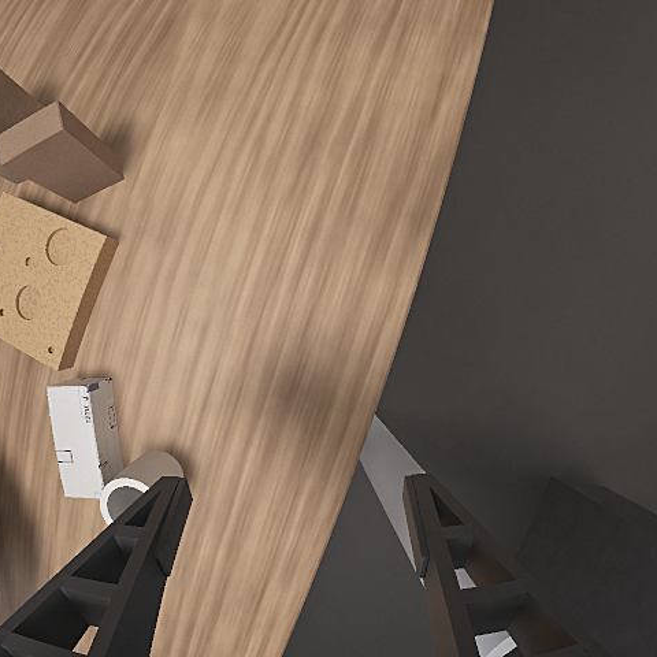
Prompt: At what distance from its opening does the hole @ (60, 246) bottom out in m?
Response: About 0.004 m

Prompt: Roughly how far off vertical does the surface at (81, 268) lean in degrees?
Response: About 90°

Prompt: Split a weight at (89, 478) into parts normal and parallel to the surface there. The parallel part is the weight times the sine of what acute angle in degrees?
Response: About 0°

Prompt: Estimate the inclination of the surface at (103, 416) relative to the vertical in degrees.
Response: About 0°

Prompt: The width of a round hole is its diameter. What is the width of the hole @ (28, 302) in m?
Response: About 0.021 m

